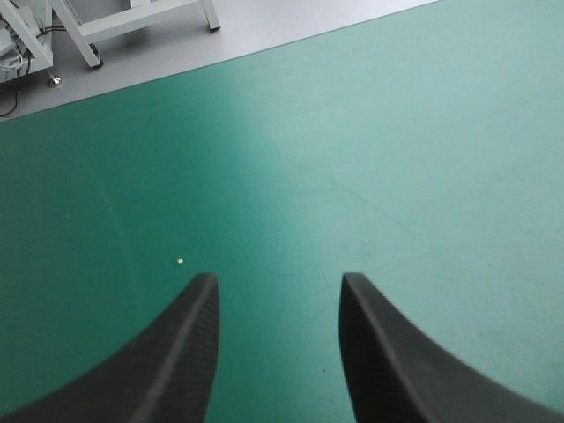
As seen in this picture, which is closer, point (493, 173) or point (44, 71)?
point (493, 173)

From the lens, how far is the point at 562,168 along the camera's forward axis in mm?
380

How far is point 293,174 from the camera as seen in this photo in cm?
42.7

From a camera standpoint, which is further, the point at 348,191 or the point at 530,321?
the point at 348,191

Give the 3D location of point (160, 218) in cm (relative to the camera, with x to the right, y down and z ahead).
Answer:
(-11.3, 2.8, 42.1)

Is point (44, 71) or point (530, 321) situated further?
point (44, 71)

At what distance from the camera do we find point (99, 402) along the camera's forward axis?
0.063 meters

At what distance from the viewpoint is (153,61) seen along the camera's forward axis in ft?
6.402

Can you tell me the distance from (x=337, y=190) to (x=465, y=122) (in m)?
0.145

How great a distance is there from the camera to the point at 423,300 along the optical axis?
0.333 meters

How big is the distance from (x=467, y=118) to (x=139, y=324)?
35.7 cm

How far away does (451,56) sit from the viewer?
1.600 ft

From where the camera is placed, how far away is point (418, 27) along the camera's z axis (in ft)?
1.727

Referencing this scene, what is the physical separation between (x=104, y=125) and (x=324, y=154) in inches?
10.54

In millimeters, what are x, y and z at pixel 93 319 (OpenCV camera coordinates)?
(-155, 109, 370)

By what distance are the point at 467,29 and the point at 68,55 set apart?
6.860 feet

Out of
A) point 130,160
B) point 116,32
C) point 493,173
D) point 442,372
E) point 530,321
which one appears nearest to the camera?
point 442,372

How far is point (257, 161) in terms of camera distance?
0.445 meters

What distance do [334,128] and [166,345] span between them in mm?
393

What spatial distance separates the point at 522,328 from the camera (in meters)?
0.310

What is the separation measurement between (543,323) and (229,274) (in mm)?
238

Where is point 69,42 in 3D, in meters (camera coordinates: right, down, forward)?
(-1.033, -0.727, 2.174)

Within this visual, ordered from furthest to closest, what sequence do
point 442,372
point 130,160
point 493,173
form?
1. point 130,160
2. point 493,173
3. point 442,372
